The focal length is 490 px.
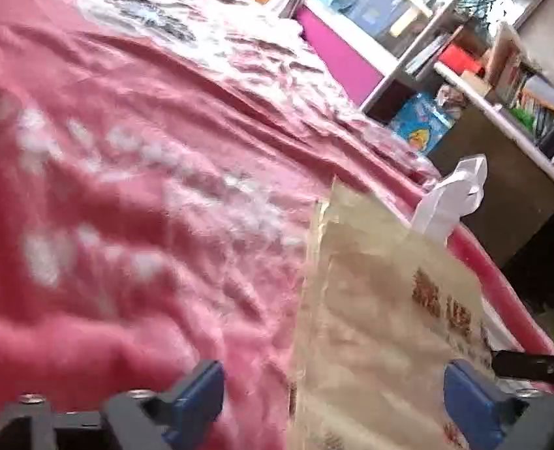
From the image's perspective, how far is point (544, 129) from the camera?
4.436ft

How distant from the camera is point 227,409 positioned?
0.170m

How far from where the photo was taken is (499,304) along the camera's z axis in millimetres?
424

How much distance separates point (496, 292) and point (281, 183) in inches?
9.56

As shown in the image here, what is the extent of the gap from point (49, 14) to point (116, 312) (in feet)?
0.936

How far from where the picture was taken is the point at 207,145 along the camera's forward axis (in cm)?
32.6

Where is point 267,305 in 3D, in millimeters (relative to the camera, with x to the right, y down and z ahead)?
(-5, 40, 240)

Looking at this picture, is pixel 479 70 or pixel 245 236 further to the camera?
pixel 479 70

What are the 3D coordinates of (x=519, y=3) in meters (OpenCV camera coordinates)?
(0.959, -0.926, 1.671)

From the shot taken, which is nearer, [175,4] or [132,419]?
[132,419]

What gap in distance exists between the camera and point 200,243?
243 mm

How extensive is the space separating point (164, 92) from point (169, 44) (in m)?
0.135

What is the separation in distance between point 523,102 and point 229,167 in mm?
1461

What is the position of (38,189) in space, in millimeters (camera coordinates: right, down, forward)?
(-103, -16, 194)

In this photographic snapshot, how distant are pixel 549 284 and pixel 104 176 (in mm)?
1184

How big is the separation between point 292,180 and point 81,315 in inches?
8.69

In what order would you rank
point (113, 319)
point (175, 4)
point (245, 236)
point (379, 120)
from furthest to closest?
1. point (379, 120)
2. point (175, 4)
3. point (245, 236)
4. point (113, 319)

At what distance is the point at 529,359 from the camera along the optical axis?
0.282 meters

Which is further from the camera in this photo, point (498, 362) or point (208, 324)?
point (498, 362)

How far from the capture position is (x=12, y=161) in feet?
0.629

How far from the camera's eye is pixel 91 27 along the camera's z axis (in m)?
0.363

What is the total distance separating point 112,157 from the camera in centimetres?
24.8

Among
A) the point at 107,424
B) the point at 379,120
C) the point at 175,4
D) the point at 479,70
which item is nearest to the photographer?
the point at 107,424
